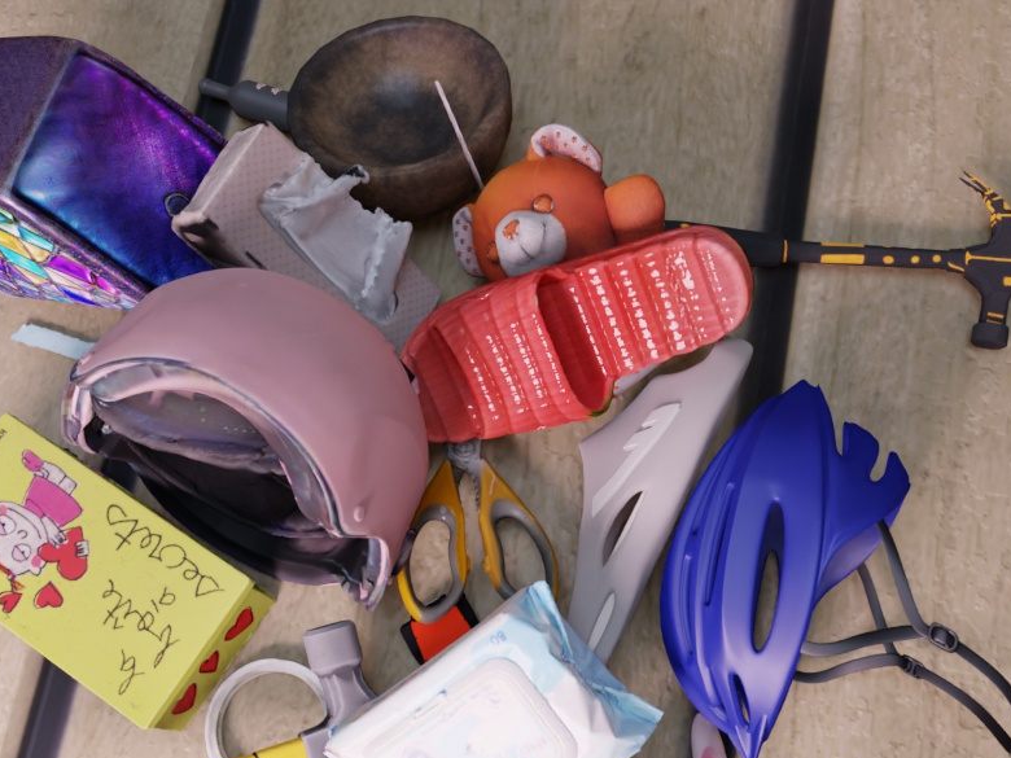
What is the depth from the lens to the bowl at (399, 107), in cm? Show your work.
Edges: (286, 119), (511, 119)
True span parallel to the image plane ≈ 16.5 cm
Apparent span = 511 − 286 = 225 px
Focal length ≈ 1190 px
Depth = focal length × true span / apparent span = 1190 × 16.5 / 225 = 87.3 cm
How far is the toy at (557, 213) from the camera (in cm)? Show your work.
Edges: (453, 243), (657, 183)
True span parallel to the image plane ≈ 14.3 cm
Apparent span = √((657 − 453)² + (243 − 183)²) = 213 px
Depth = focal length × true span / apparent span = 1190 × 14.3 / 213 = 79.9 cm
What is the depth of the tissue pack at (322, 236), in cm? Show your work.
Edges: (206, 173), (436, 305)
True span parallel to the image plane ≈ 17.9 cm
Apparent span = √((436 − 206)² + (305 − 173)²) = 265 px
Depth = focal length × true span / apparent span = 1190 × 17.9 / 265 = 80.4 cm
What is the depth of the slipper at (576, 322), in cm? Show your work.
Edges: (417, 387), (753, 289)
True span parallel to the image plane ≈ 22.2 cm
Apparent span = √((753 − 417)² + (387 − 289)²) = 350 px
Depth = focal length × true span / apparent span = 1190 × 22.2 / 350 = 75.5 cm
